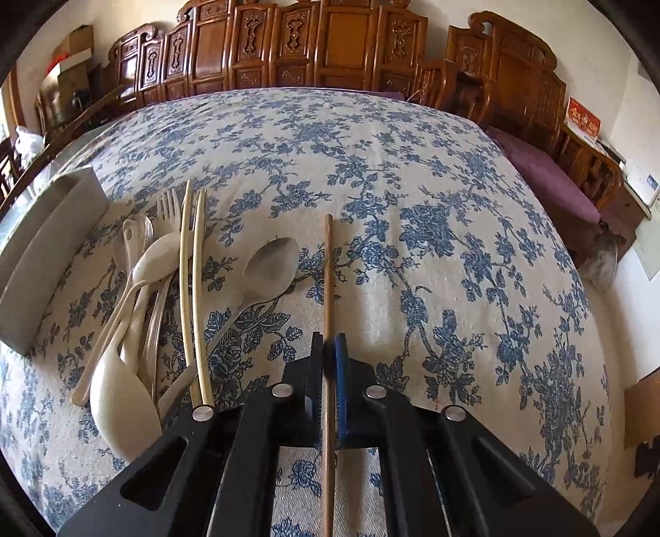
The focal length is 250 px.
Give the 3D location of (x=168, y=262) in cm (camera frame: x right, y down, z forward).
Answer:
(-10.3, -1.0, 14.0)

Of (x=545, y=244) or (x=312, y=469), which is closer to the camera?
(x=312, y=469)

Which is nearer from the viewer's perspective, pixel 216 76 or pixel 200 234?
pixel 200 234

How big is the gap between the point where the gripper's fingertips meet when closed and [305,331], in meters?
0.017

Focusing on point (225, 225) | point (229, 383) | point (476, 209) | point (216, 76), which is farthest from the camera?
point (216, 76)

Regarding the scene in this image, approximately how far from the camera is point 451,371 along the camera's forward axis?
0.408ft

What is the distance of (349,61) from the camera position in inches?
32.35

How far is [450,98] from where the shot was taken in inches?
18.66

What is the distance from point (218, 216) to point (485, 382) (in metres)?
0.223

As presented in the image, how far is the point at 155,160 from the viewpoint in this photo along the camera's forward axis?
0.845 ft

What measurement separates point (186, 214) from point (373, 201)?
149 mm

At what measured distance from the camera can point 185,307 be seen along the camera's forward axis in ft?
0.414

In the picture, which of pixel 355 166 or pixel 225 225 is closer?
pixel 225 225

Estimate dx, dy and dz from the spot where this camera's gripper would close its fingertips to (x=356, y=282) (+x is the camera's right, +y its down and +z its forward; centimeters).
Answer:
(1.6, -3.4, 2.8)

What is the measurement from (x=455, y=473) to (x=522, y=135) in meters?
1.428

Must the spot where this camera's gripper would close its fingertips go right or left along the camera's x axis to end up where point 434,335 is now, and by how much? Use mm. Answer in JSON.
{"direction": "right", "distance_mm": 61}

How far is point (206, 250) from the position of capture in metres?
0.166

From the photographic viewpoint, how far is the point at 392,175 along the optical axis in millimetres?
237

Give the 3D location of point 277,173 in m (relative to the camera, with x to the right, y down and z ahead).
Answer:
(-0.050, -0.102, 0.228)

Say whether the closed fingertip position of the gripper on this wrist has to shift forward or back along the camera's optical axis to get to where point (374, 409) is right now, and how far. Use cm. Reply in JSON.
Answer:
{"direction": "back", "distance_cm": 5.6}

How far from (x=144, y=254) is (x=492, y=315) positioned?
237 millimetres

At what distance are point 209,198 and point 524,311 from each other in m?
0.277

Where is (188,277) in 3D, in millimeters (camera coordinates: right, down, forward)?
(-89, -1, 145)

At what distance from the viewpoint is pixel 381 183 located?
0.226 meters

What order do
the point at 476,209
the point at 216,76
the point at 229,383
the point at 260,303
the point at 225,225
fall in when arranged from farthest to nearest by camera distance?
the point at 216,76
the point at 476,209
the point at 225,225
the point at 260,303
the point at 229,383

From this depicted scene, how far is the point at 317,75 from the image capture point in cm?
88.8

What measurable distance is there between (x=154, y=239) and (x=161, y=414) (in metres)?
0.141
